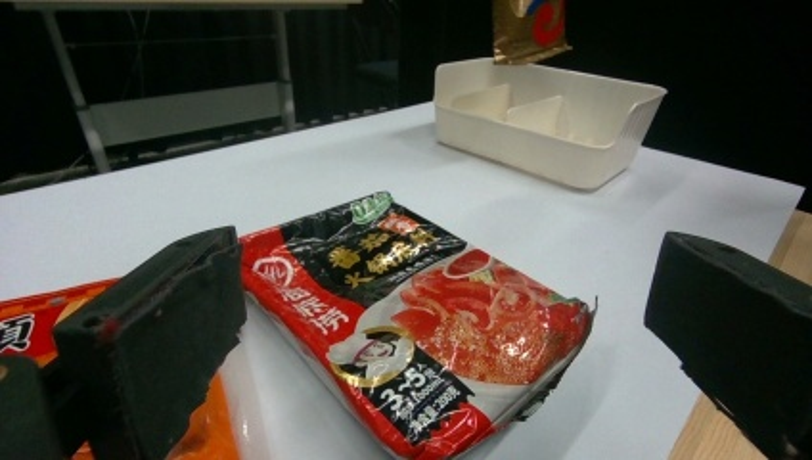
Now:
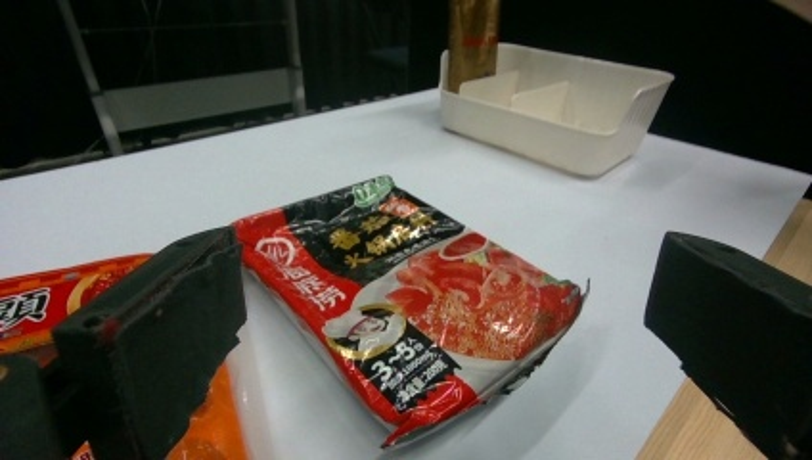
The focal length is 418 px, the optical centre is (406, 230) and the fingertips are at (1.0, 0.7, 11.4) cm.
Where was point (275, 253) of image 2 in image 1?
[273, 273]
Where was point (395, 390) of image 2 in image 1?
[406, 420]
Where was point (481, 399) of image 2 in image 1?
[496, 427]
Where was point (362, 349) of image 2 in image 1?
[370, 376]
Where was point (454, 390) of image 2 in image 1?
[469, 419]
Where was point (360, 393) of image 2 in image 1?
[370, 424]
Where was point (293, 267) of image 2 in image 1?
[292, 288]
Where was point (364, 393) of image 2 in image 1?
[374, 424]
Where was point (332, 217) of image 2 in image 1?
[330, 235]
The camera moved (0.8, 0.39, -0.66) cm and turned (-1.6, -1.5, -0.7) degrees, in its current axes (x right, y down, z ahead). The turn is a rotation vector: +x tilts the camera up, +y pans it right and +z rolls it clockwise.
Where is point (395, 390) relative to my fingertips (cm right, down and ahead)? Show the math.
Same point in image 1: (406, 420)
Lens distortion: small
Corrected for the turn = (406, 420) rotated by (1.6, 1.5, 0.7) degrees = (415, 406)
Parallax in x = 415 - 395 = 20 px
Pixels from centre = 415 - 406 = 9 px
Depth = (focal length * move right - pixels from centre * move ahead) / parallax = (418 * 0.8 - 9 * (-0.66)) / 20 = (334.4 - (-5.94)) / 20 = 340.34 / 20 = 17.0 cm
Right of the camera = (x - centre x) * depth / focal length = (395 - 406) * 17.0 / 418 = -0.4 cm
Down from the camera = (y - centre y) * depth / focal length = (390 - 230) * 17.0 / 418 = 6.5 cm
Offset = (right, down, depth) - fingertips = (-0.4, 6.5, 17.0) - (1.0, 0.7, 11.4) = (-1.4, 5.8, 5.6) cm
Between the fingers? no
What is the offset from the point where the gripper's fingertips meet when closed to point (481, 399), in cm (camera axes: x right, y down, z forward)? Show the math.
Same point in image 1: (496, 427)
Lens distortion: small
Corrected for the turn = (496, 427) rotated by (1.6, 1.5, 0.7) degrees = (504, 415)
Parallax in x = 504 - 481 = 23 px
Pixels from centre = 504 - 406 = 98 px
Depth = (focal length * move right - pixels from centre * move ahead) / parallax = (418 * 0.8 - 98 * (-0.66)) / 23 = (334.4 - (-64.68)) / 23 = 399.08 / 23 = 17.4 cm
Right of the camera = (x - centre x) * depth / focal length = (481 - 406) * 17.4 / 418 = 3.1 cm
Down from the camera = (y - centre y) * depth / focal length = (399 - 230) * 17.4 / 418 = 7.0 cm
Offset = (right, down, depth) - fingertips = (3.1, 7.0, 17.4) - (1.0, 0.7, 11.4) = (2.1, 6.3, 6.0) cm
Between the fingers? no
